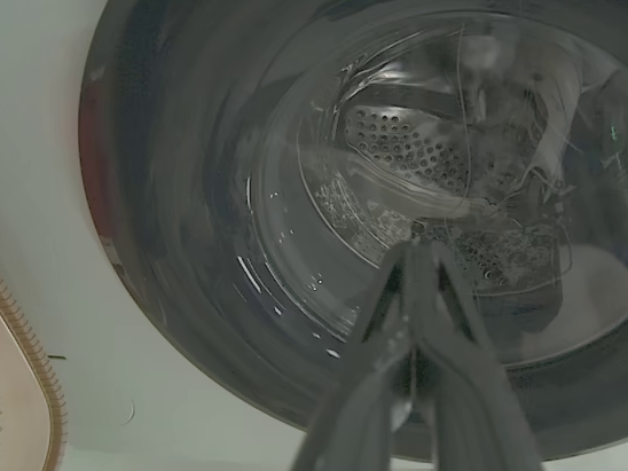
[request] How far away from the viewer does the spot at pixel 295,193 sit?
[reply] That's 41.9cm.
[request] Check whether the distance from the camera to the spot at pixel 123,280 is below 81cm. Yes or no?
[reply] yes
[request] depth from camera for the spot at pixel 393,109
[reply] The spot at pixel 393,109 sits about 38.1cm away.
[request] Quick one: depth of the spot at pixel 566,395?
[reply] The camera is 43.6cm from the spot at pixel 566,395.
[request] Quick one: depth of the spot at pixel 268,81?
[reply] Estimated at 35.5cm.
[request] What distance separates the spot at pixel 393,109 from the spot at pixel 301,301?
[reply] About 17.6cm.
